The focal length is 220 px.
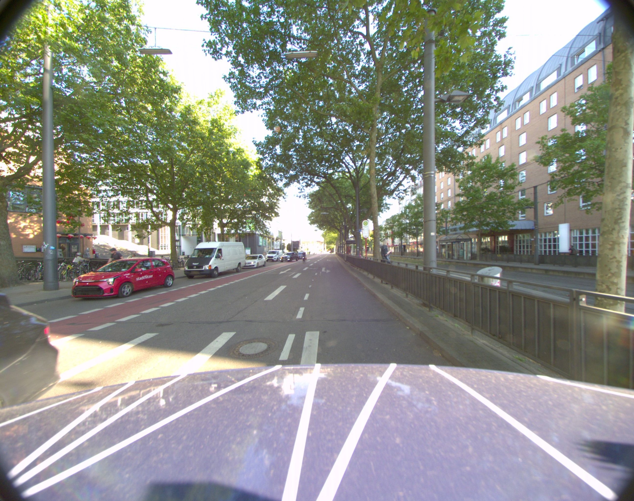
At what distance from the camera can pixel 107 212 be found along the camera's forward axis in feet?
64.2

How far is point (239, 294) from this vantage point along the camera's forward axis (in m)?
9.17

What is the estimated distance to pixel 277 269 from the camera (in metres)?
21.5

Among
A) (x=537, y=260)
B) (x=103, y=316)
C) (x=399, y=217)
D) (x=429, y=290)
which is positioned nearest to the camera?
(x=429, y=290)

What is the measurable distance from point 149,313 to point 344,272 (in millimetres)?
12233

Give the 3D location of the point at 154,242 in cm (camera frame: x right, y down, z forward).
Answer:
(-4519, -279, 6151)

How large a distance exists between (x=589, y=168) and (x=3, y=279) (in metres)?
31.4

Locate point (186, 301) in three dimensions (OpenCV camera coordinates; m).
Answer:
(-4.85, 1.76, 8.17)

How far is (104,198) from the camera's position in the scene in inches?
742

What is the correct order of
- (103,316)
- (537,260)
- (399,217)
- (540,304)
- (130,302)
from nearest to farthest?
(540,304) < (103,316) < (130,302) < (537,260) < (399,217)

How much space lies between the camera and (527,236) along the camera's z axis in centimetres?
3297

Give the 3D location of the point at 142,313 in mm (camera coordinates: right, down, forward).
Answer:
(-5207, 1788, 6603)

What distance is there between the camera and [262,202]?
3189cm

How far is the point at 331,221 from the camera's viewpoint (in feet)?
143

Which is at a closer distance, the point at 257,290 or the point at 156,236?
the point at 257,290

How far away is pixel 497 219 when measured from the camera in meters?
22.3

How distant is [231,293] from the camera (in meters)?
9.32

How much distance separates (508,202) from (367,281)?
22.6m

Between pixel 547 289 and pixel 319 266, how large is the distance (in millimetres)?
17333

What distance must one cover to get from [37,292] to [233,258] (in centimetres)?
972

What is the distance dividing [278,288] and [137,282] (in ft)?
18.5

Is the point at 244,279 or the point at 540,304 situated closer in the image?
the point at 540,304

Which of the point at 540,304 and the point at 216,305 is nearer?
the point at 540,304
